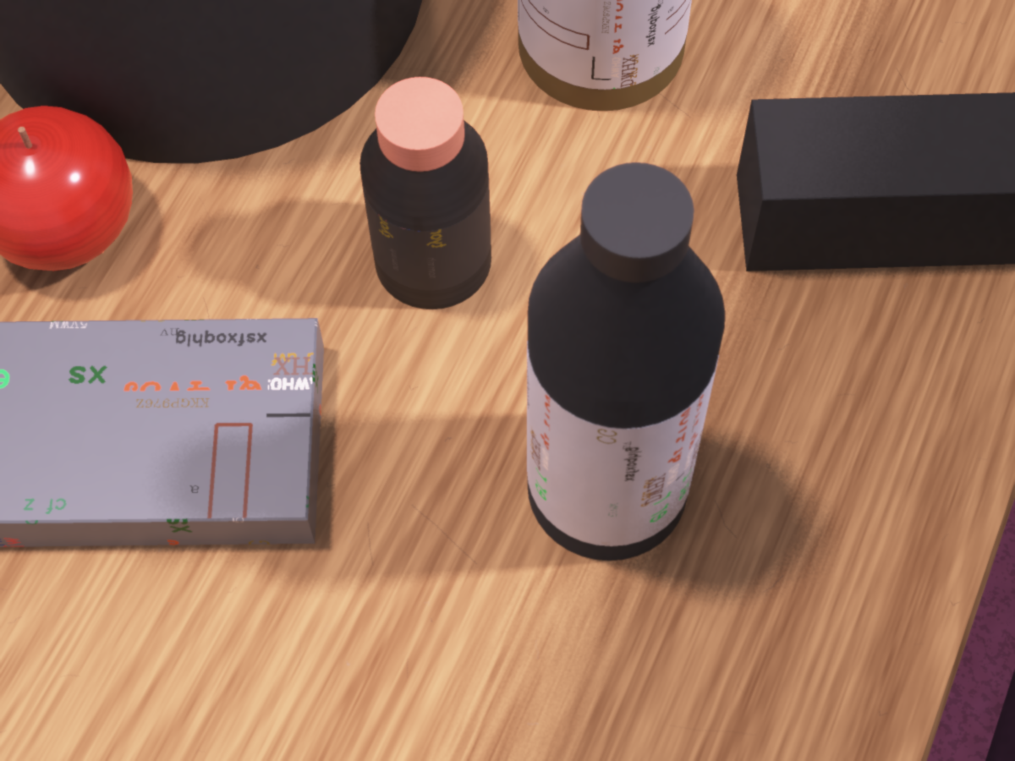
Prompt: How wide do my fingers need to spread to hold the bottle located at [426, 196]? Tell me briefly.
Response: Best guess: 0.044 m.

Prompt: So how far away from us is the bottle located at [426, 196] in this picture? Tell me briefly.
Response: 0.587 m.

